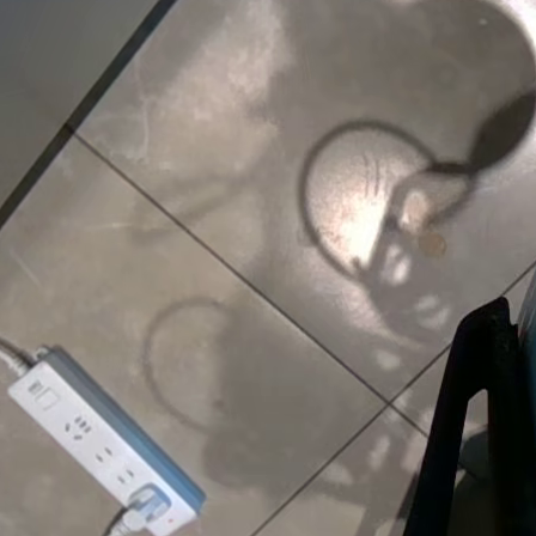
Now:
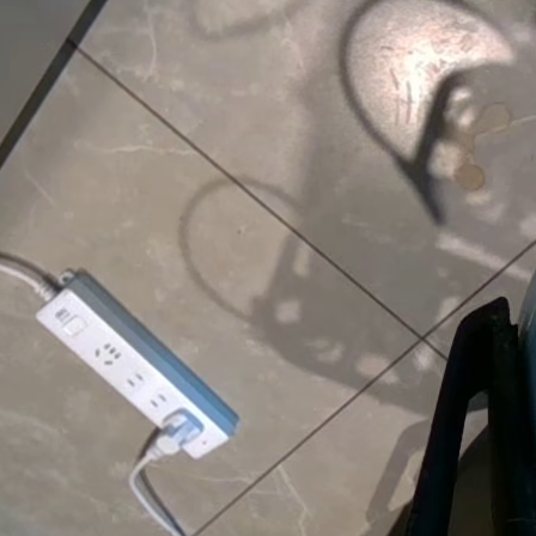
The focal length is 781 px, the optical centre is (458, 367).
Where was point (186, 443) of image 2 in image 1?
[152, 519]
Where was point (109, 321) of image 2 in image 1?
[82, 394]
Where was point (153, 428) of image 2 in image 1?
[118, 508]
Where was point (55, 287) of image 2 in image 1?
[29, 363]
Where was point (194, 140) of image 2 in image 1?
[177, 216]
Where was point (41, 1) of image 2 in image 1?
[65, 64]
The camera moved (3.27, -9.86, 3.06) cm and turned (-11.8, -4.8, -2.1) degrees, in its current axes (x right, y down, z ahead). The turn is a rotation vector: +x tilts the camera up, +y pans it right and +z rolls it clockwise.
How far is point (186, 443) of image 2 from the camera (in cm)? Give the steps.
Same point in image 1: (152, 519)
Lens distortion: small
Corrected for the turn = (152, 519) rotated by (11.8, 4.8, 2.1) degrees = (228, 345)
Parallax in y = 345 - 443 = -98 px
Pixels from centre = 345 - 367 = -22 px
Depth = (focal length * move down - pixels from centre * move ahead) / parallax = (781 * (-9.86) - (-22) * 3.06) / (-98) = (-7700.66 - (-67.32)) / (-98) = -7633.34 / (-98) = 77.9 cm
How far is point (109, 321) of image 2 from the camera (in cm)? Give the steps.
Same point in image 1: (82, 394)
Lens distortion: small
Corrected for the turn = (82, 394) rotated by (11.8, 4.8, 2.1) degrees = (157, 221)
Parallax in y = 221 - 321 = -100 px
Pixels from centre = 221 - 367 = -146 px
Depth = (focal length * move down - pixels from centre * move ahead) / parallax = (781 * (-9.86) - (-146) * 3.06) / (-100) = (-7700.66 - (-446.76)) / (-100) = -7253.9 / (-100) = 72.5 cm
